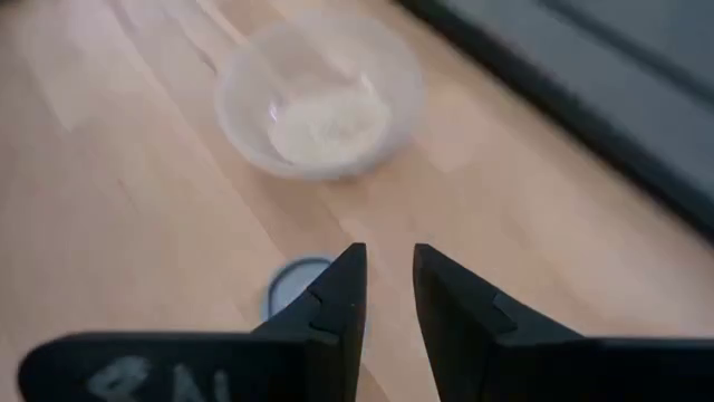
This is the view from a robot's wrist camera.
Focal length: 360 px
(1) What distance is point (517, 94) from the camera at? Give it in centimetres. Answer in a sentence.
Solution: The depth of point (517, 94) is 33.1 centimetres.
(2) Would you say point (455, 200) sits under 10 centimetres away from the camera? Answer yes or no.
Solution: no
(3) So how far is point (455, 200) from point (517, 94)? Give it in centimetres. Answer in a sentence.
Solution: As the crow flies, point (455, 200) to point (517, 94) is 12.5 centimetres.
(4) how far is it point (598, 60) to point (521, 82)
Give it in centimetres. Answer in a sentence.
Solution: The direct distance between point (598, 60) and point (521, 82) works out to 8.1 centimetres.
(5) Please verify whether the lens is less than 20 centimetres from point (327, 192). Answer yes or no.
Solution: no
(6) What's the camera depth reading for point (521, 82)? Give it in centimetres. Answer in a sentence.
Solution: The distance between the camera and point (521, 82) comes out to 33.7 centimetres.
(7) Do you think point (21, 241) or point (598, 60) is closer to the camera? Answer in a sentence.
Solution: In the comparison between point (21, 241) and point (598, 60), the closer to the camera is point (21, 241).
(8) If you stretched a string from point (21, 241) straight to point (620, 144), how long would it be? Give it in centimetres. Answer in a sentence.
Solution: The vector from point (21, 241) to point (620, 144) has a length of 49.6 centimetres.
